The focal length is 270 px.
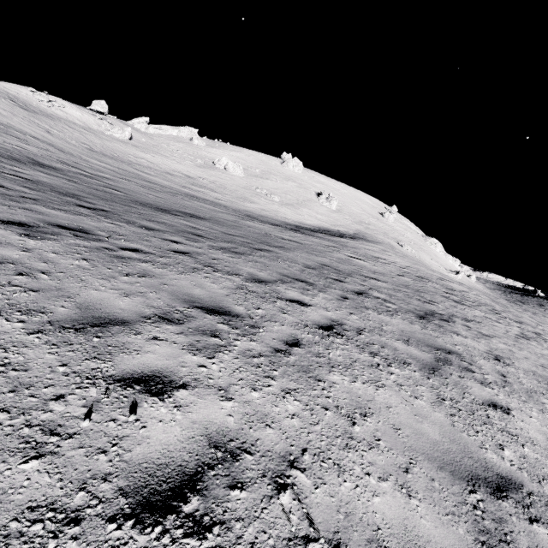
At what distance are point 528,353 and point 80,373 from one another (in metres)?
13.7

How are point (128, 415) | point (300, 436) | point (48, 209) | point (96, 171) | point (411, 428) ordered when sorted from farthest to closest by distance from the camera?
point (96, 171) > point (48, 209) > point (411, 428) > point (300, 436) > point (128, 415)

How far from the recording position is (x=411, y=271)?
21.5 metres

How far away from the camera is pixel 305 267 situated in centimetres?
1023

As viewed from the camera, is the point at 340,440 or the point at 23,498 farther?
the point at 340,440

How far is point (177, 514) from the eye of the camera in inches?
70.9

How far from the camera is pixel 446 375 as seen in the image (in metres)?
5.39

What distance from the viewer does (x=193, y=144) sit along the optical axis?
73.2 m

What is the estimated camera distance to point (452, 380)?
17.3 feet

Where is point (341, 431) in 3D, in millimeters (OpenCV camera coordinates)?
(734, 1725, 2992)

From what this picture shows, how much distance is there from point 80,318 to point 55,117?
178 ft

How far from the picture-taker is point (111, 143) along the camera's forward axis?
44.6m

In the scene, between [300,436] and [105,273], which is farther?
[105,273]

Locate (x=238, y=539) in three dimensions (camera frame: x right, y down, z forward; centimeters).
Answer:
(-23, 174, 179)

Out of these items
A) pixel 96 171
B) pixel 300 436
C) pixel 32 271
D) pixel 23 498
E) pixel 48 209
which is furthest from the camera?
pixel 96 171

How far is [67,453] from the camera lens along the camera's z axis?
1898 mm

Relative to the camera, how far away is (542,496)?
3.18 meters

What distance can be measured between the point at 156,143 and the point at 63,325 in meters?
68.2

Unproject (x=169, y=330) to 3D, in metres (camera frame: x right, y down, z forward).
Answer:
(-1.37, 0.75, 3.61)

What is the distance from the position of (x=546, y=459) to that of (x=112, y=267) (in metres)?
7.37

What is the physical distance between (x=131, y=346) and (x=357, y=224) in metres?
64.7

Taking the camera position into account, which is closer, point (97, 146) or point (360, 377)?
point (360, 377)

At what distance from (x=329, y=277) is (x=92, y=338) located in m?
8.05
